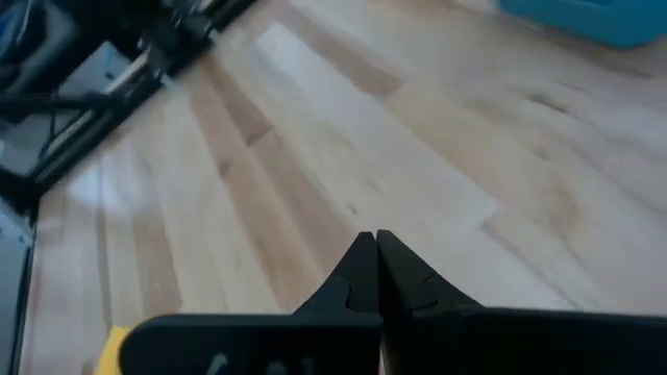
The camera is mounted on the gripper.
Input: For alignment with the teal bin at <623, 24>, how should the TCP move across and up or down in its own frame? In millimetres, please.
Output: right by 177 millimetres; up by 80 millimetres
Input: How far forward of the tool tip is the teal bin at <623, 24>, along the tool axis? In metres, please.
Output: 0.151 metres
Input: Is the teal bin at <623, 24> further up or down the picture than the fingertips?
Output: up
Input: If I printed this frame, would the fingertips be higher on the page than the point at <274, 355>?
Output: yes
